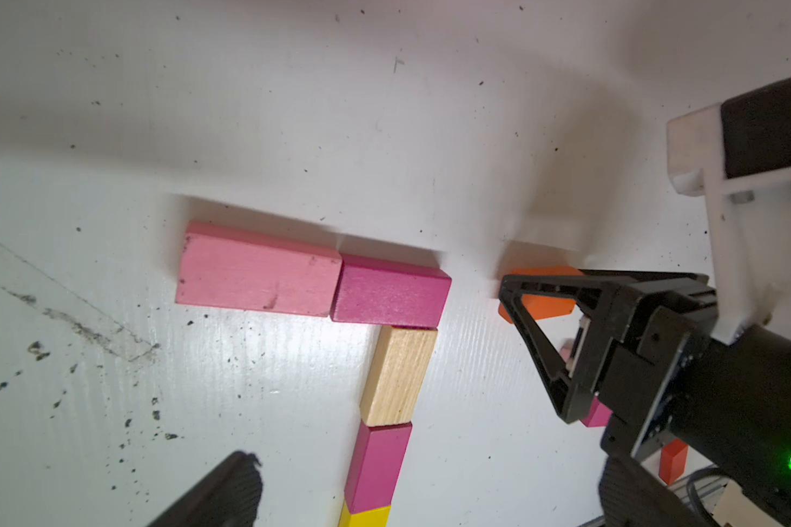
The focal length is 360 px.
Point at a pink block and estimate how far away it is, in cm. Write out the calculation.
Pixel: (241, 270)
Edges: (252, 310), (265, 235)
Size in pixels = √((265 - 252)² + (310 - 235)²) = 76 px
Actual size ≈ 3.0 cm
Depth = focal length · actual size / size in pixels = 360 · 3.0 / 76 = 14.2 cm
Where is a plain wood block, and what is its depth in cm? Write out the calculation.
Pixel: (403, 349)
Edges: (383, 425), (410, 328)
Size in pixels = √((410 - 383)² + (425 - 328)²) = 101 px
Actual size ≈ 5.9 cm
Depth = focal length · actual size / size in pixels = 360 · 5.9 / 101 = 21.0 cm
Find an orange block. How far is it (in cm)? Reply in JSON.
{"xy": [537, 302], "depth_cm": 23.2}
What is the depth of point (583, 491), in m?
0.393
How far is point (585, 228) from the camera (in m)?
0.249
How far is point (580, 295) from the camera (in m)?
0.193
